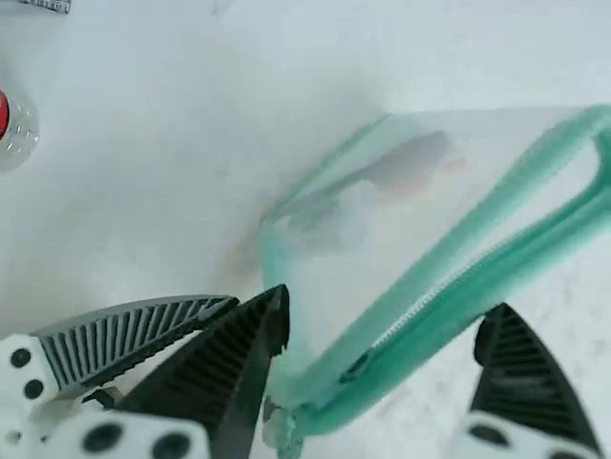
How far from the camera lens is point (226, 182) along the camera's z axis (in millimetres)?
319

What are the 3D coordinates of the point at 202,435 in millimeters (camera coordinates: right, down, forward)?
(-18, 34, 71)

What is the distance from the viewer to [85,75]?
33.6 centimetres

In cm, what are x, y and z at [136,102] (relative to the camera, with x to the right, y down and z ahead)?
(-13.6, -9.7, 33.0)

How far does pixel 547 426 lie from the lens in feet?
0.259

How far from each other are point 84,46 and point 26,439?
1.021 feet

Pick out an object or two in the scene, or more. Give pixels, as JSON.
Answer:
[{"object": "pouch", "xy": [410, 192]}]

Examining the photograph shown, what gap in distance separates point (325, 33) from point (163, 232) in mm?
190

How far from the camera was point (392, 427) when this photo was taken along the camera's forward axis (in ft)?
0.960

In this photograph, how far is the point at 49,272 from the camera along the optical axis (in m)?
0.323

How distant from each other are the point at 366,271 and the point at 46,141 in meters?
0.264

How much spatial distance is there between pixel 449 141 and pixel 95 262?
0.273 m

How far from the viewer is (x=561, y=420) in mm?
81

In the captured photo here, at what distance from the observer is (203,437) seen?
71 mm

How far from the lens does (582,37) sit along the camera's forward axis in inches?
11.99
